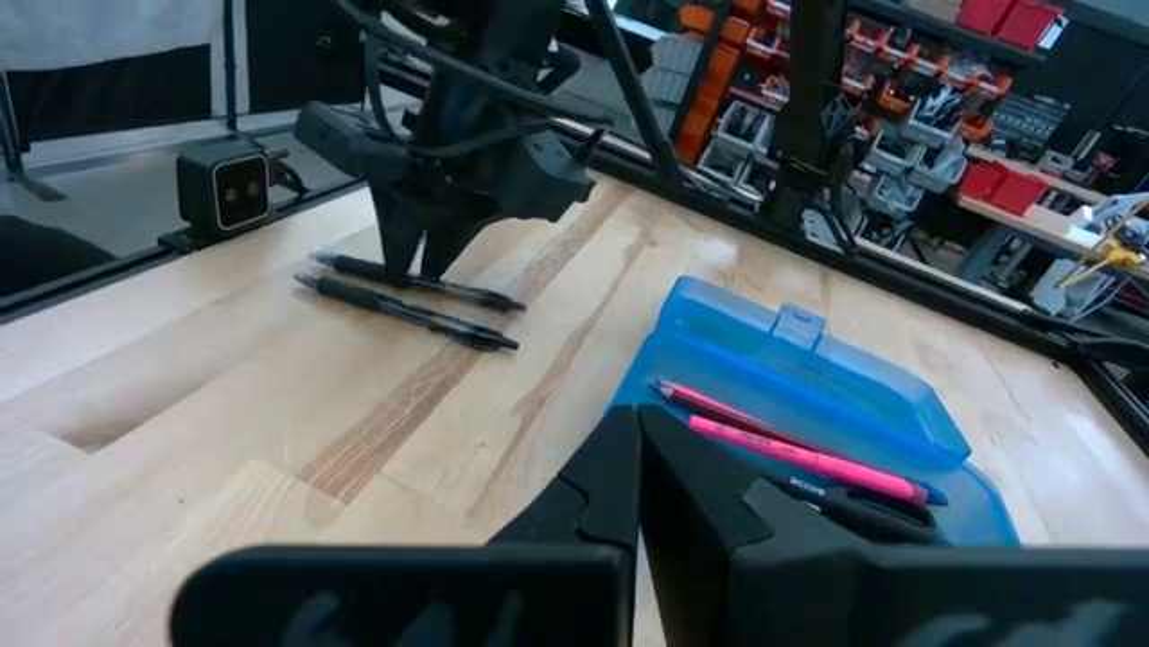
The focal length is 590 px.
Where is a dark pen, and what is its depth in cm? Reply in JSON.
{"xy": [476, 335], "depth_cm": 35.5}
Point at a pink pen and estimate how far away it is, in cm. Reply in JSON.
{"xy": [844, 469], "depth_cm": 32.7}
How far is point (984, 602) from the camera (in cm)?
3.6
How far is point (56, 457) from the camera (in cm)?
22.3
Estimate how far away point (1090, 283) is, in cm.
267.8
